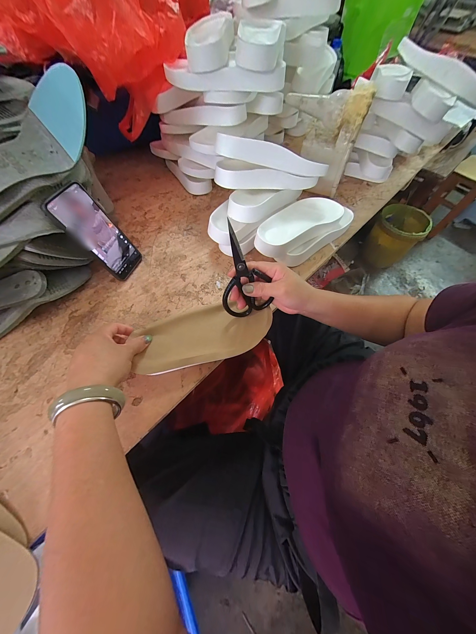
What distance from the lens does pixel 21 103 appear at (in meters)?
0.31

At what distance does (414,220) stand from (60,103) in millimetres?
1654

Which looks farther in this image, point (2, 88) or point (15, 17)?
point (15, 17)

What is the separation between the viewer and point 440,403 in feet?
0.55

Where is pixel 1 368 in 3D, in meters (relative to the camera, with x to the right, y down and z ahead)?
(-0.382, 0.083, 0.345)

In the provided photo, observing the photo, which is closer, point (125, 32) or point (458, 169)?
point (125, 32)

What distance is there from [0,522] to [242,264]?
42.8cm

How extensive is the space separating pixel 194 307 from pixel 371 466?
33.8 cm

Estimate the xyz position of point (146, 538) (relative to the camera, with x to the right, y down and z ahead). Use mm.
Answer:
(-77, 187, 180)

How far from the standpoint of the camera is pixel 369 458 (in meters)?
0.17

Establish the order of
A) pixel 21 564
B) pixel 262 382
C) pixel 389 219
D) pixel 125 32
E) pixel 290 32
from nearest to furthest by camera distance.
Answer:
pixel 21 564
pixel 125 32
pixel 290 32
pixel 262 382
pixel 389 219

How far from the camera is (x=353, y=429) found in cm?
20.1

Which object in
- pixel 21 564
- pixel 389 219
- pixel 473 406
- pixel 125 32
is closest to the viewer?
pixel 473 406

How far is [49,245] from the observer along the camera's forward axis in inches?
14.35

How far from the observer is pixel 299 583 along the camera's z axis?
1.105 feet

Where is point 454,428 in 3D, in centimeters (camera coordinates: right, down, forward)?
(15.6, 8.0, 15.4)

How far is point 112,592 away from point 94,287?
16.89 inches

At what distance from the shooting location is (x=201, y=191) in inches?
23.61

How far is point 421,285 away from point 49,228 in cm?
178.0

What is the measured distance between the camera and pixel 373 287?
1348 millimetres

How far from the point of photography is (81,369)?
0.802 feet

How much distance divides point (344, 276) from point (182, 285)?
1.22m

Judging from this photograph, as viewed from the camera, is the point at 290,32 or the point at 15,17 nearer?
the point at 15,17
